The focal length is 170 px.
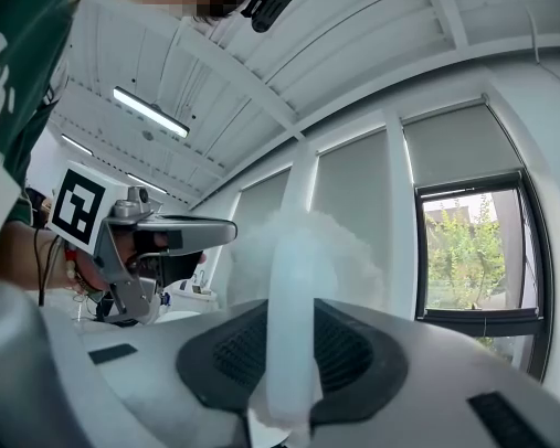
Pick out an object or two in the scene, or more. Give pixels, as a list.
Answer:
- fluff (315, 243)
- pale handle (294, 324)

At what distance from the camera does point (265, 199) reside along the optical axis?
7.010 ft

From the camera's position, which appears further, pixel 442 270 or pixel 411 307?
pixel 442 270

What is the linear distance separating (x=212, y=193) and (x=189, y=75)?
260.3cm

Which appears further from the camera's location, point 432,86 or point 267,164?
point 267,164

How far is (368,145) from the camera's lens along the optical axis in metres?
1.21

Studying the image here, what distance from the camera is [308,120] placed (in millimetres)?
1431

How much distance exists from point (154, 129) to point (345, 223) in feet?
9.85

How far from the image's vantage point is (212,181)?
3308mm

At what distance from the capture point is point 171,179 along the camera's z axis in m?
3.52

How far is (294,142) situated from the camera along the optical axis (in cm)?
180.9

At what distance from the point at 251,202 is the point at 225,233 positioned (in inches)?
89.30

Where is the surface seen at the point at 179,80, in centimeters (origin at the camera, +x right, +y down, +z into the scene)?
(-114.6, -154.6, 135.4)

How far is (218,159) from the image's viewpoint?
8.643 ft

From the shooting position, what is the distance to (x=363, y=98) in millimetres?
1178

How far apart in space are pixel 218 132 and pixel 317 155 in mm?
1414

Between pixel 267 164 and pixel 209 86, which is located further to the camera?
pixel 267 164

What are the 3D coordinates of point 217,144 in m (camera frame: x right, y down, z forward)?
(-0.952, -1.173, 2.283)
